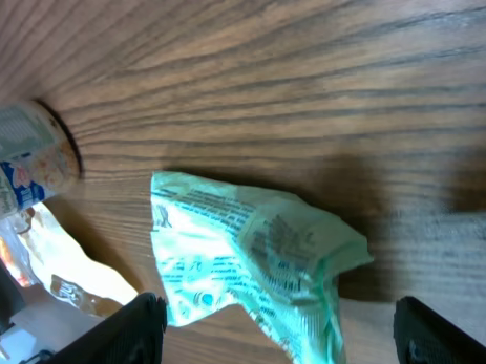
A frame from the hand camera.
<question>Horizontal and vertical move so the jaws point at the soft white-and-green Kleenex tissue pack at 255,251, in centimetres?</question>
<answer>left by 1.1 cm, up by 0.3 cm</answer>
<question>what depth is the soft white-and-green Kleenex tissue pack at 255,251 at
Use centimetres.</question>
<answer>11.5 cm</answer>
